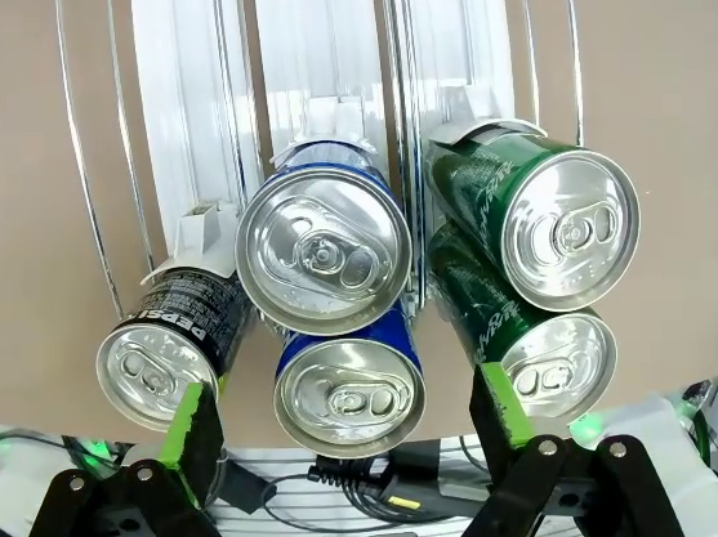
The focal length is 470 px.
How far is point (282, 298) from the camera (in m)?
0.138
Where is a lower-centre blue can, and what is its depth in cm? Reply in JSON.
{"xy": [349, 392], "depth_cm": 14.8}
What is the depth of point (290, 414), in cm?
15.4
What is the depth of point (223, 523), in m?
0.569
